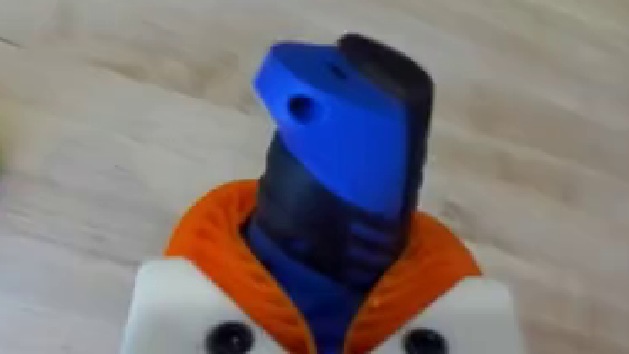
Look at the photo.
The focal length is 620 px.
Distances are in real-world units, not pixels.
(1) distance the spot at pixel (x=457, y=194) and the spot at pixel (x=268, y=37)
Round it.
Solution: 20 cm
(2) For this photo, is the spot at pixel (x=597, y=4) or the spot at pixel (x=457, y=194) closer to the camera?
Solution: the spot at pixel (x=457, y=194)
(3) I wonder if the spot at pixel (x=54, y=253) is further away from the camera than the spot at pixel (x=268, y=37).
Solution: no
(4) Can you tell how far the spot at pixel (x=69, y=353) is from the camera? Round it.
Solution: 41 cm
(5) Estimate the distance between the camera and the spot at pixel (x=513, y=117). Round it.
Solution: 53 cm
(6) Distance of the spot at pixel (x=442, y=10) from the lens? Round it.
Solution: 55 cm
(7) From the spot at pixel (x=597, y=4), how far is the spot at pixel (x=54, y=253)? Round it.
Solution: 52 cm
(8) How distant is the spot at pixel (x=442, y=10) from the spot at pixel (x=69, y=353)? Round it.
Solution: 41 cm
